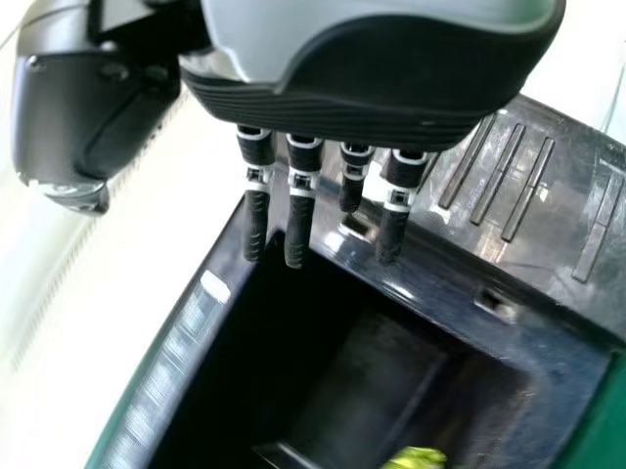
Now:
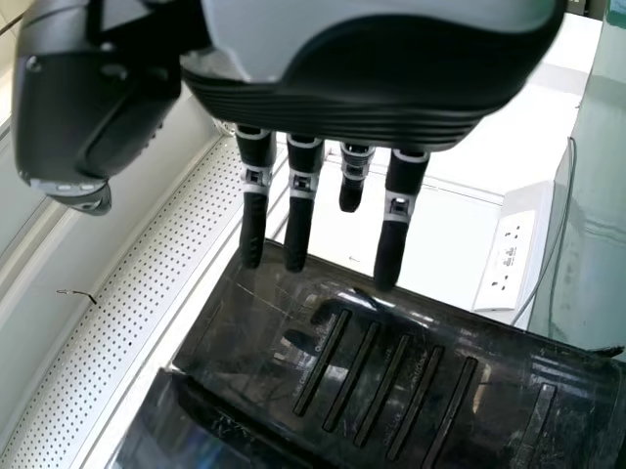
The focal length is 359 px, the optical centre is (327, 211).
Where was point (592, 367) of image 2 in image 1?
out of view
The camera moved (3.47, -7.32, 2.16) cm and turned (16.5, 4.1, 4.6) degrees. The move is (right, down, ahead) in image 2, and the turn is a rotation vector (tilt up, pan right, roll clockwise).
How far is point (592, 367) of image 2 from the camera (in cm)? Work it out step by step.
In image 1: out of view, so can't triangulate
Estimated depth ≈ 13.8 cm
